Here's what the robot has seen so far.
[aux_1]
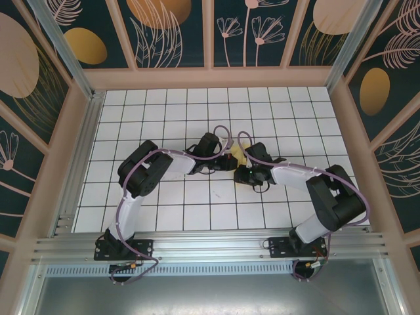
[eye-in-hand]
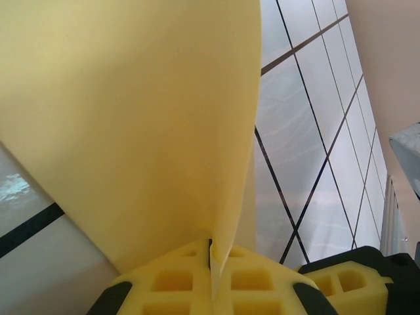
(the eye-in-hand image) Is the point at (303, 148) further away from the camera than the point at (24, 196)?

yes

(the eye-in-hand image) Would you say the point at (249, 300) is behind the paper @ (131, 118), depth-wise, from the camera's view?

no

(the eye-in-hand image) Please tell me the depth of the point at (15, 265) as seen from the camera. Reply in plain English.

The distance between the camera and the point at (15, 265) comes out to 6.1 cm.

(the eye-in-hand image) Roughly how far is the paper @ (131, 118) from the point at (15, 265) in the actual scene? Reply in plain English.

Taking depth into account, the paper @ (131, 118) and the point at (15, 265) are 5.0 cm apart.

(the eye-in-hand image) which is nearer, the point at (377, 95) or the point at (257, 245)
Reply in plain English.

Of the point at (377, 95) and the point at (257, 245), the shallower in depth is the point at (257, 245).

